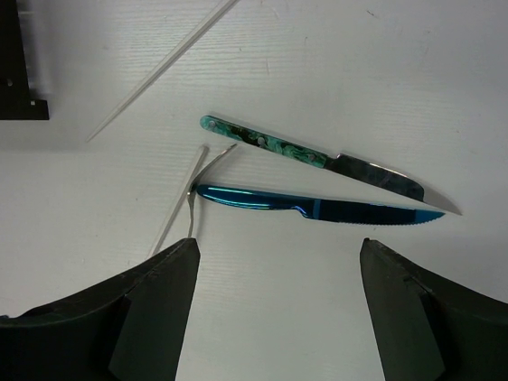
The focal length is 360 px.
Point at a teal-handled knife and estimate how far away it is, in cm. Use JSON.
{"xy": [303, 151], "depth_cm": 30.4}
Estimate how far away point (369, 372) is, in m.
0.341
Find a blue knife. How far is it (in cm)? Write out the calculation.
Pixel: (308, 208)
Opposite edges: (198, 195), (429, 221)
Size in the image = √((429 − 198)² + (221 − 195)²) = 232 px
Actual size ≈ 20.5 cm
Depth = focal length × actual size / size in the image = 360 × 20.5 / 232 = 31.8 cm
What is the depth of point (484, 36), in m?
0.268
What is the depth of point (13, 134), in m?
0.355
